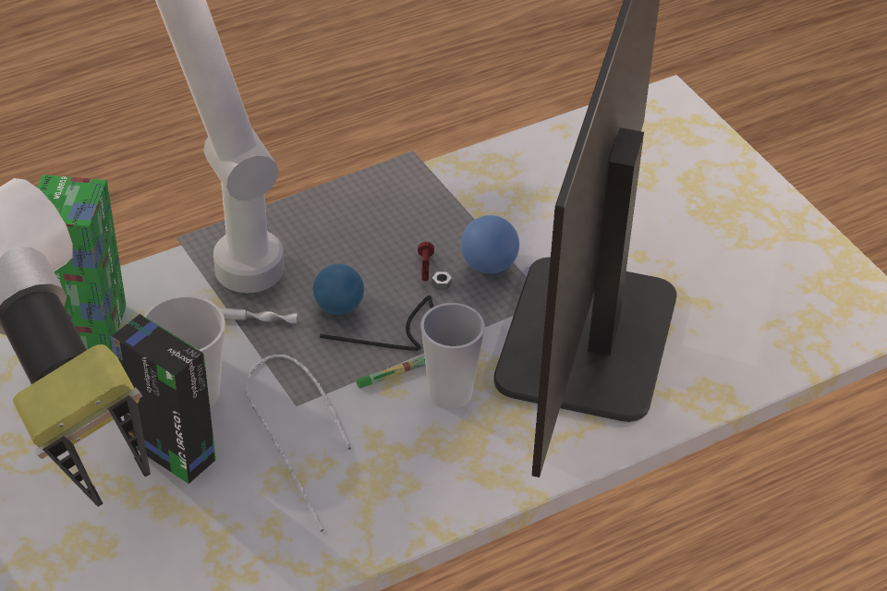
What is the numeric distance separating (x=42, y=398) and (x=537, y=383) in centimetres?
63.0

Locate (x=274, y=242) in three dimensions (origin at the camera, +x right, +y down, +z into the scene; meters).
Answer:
(-0.191, -0.060, 1.970)

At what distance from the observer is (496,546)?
101.69 inches

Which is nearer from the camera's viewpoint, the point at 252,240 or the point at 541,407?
the point at 541,407

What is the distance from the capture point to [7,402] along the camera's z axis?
1.838 metres

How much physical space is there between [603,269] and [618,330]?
0.438ft

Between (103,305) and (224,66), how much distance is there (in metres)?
0.291

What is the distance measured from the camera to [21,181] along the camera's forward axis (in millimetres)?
1482

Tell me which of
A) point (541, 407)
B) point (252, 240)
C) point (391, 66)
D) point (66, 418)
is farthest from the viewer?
point (391, 66)

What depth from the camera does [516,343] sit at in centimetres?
190.0

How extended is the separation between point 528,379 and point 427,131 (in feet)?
4.806

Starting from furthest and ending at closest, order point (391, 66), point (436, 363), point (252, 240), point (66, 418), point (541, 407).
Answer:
1. point (391, 66)
2. point (252, 240)
3. point (436, 363)
4. point (541, 407)
5. point (66, 418)

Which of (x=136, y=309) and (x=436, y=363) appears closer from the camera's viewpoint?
(x=436, y=363)

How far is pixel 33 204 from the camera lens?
1.466 m

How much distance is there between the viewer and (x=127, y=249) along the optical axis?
302.1 centimetres

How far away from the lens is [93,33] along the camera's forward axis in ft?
11.362

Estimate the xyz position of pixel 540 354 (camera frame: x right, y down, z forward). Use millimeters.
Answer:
(105, 64, 1889)

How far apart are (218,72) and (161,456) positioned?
393 mm

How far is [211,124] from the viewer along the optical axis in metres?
1.798

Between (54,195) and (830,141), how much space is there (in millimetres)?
1867

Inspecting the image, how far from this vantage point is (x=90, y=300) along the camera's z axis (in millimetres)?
1836

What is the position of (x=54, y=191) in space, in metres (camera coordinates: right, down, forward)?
(-0.402, -0.107, 1.796)
